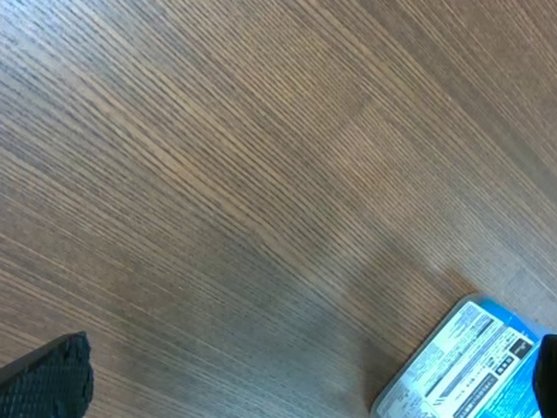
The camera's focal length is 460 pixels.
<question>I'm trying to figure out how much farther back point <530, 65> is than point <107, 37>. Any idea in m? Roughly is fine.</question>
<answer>Roughly 0.06 m</answer>
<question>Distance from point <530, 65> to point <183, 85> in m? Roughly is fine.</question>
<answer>Roughly 0.20 m</answer>
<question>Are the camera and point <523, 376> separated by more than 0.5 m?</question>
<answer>No</answer>
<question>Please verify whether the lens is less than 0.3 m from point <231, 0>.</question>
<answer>Yes</answer>
